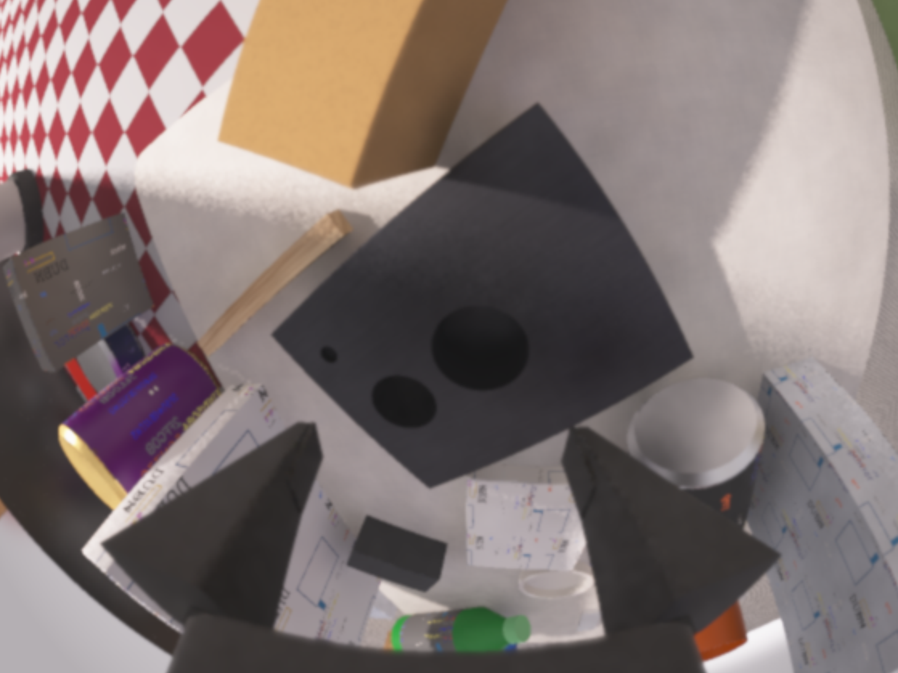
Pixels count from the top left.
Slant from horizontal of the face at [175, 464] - 90°
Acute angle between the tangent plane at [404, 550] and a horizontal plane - 90°
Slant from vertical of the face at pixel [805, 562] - 0°
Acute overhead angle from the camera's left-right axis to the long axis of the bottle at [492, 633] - 41°
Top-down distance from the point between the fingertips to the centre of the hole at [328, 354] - 2.1in
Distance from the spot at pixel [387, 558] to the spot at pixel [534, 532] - 4.2in
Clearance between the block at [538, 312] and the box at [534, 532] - 0.9in
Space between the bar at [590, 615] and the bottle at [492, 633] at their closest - 2.5in
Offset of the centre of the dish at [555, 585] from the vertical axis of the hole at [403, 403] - 9.6in
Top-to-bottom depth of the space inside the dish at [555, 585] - 0.3in
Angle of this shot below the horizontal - 60°
